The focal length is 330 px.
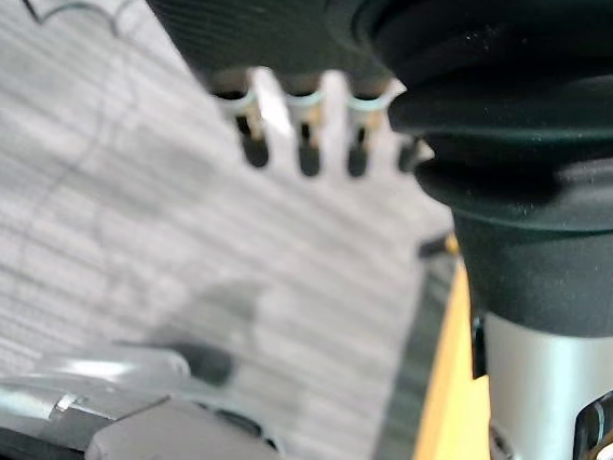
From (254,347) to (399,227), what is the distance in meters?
0.45

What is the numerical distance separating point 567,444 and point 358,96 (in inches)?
4.89

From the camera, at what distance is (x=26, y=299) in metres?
0.47

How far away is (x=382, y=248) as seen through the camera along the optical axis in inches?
29.84

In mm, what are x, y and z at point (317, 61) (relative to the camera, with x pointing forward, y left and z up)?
(101, -4, 51)

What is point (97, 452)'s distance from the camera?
0.13 m

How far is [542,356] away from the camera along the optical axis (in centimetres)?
5.8

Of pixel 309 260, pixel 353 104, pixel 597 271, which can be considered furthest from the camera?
pixel 309 260

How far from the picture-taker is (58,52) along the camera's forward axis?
0.57 meters

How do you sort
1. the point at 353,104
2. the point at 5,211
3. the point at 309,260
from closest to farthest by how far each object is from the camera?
the point at 353,104
the point at 5,211
the point at 309,260

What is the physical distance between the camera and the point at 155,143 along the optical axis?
1.973 feet

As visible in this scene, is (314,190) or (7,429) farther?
(314,190)

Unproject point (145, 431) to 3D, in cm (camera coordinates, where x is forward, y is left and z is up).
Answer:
(14.9, 7.3, -9.1)

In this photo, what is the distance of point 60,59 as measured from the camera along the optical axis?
0.57 metres

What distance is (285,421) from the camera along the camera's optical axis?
1.866 feet

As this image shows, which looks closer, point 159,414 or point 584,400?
point 584,400

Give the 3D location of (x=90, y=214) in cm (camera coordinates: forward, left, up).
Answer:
(53.1, 33.8, 2.4)

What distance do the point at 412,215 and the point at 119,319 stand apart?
2.180ft

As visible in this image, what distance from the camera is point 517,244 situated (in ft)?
0.18

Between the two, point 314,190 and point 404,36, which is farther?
point 314,190

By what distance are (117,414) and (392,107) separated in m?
0.19

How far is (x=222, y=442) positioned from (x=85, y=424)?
0.210 ft

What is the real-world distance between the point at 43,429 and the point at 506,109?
0.21 metres
